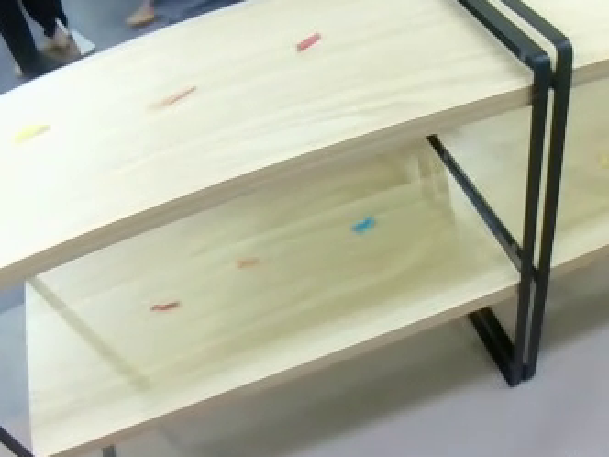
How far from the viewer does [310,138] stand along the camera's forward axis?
35.9cm

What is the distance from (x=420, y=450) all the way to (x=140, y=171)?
36.5cm

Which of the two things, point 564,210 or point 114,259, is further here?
point 114,259

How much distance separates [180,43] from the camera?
1.514 feet

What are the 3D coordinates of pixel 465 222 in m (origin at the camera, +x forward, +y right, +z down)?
(0.537, 0.131, -0.006)

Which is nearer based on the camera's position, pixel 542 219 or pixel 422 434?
pixel 542 219

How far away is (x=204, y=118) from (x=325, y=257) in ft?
0.616

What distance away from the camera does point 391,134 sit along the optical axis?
0.356 m

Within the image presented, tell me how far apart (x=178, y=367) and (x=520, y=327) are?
28.0 cm

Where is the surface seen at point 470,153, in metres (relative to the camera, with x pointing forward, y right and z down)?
(0.594, 0.150, -0.071)

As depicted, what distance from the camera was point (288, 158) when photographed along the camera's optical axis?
1.152 ft

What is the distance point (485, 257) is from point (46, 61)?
2684 millimetres

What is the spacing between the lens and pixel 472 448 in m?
0.562

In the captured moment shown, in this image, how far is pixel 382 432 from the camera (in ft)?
1.937

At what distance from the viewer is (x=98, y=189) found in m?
0.369

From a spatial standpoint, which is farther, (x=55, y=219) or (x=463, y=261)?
(x=463, y=261)

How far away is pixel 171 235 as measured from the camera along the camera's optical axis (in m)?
0.596
